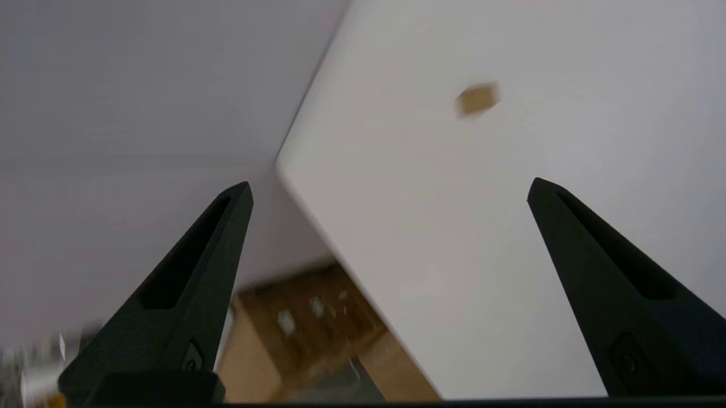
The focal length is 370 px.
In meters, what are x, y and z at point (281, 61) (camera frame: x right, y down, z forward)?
(-0.134, -0.227, 0.561)

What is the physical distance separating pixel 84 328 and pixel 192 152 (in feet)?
1.590

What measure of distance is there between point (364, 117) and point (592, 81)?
30.6 cm

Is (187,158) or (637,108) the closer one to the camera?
(637,108)

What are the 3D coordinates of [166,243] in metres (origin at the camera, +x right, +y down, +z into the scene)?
(-0.398, 0.068, 0.718)

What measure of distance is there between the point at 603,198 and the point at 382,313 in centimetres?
35.6

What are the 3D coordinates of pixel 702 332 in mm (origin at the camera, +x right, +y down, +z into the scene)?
(62, 23, 67)

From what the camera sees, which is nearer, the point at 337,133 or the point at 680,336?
the point at 680,336

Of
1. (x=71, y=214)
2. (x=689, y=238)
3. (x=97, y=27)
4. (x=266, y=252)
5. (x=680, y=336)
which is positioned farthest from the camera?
(x=266, y=252)

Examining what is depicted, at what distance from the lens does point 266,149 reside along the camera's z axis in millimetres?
690

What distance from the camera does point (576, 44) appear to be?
0.370 m

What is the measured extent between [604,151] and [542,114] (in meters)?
0.074

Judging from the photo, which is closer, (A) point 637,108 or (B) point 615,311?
(B) point 615,311

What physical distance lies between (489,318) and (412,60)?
1.173 ft

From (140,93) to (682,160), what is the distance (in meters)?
0.602

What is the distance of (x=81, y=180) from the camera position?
0.507 m

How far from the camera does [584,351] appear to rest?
399mm

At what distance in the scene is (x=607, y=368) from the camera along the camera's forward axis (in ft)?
0.277

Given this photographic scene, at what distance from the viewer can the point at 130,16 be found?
39.6 centimetres

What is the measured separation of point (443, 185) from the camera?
49.0 cm

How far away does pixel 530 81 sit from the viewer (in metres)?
0.403

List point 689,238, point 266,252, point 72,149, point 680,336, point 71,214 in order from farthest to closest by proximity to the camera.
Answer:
1. point 266,252
2. point 71,214
3. point 72,149
4. point 689,238
5. point 680,336

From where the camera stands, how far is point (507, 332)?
0.455 metres
